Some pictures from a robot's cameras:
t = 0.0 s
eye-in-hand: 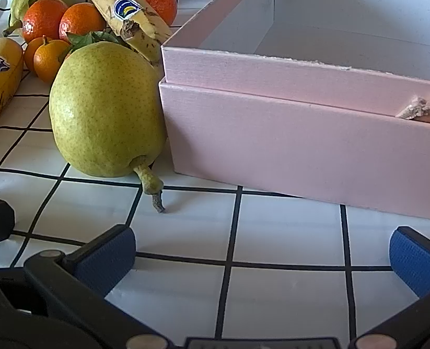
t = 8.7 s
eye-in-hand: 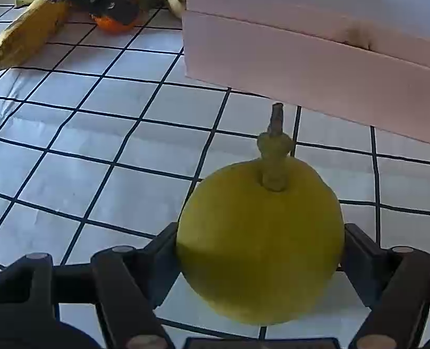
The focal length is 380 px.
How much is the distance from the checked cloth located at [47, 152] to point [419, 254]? Approx. 8.1 inches.
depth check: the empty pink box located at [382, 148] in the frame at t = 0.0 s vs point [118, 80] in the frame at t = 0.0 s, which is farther Point [118, 80] in the frame at t = 0.0 s.
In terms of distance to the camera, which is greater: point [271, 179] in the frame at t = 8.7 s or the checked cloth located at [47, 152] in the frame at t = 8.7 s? The checked cloth located at [47, 152] in the frame at t = 8.7 s.
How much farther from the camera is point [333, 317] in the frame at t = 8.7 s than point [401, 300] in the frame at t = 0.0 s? 0.8 inches.
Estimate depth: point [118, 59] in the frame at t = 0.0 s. Approx. 6.6 inches.
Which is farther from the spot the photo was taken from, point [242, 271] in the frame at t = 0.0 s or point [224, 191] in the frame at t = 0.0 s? Point [224, 191] in the frame at t = 0.0 s.
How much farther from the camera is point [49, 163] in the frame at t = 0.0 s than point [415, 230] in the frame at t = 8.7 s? 1.2 inches.
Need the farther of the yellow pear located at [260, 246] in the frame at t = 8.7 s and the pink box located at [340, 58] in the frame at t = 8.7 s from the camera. The pink box.
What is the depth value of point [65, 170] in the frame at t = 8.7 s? Approx. 8.3 inches.
